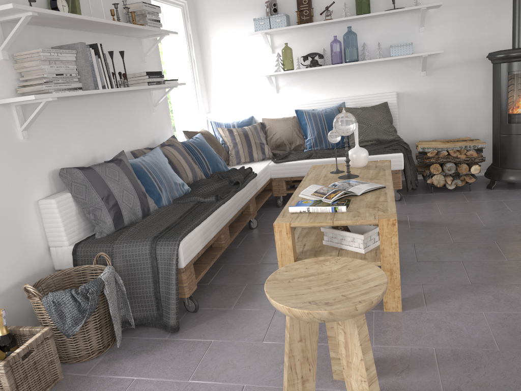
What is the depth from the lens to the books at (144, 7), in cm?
349.1
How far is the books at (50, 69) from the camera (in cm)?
250.4
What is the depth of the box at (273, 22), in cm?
456.5
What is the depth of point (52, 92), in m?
2.531
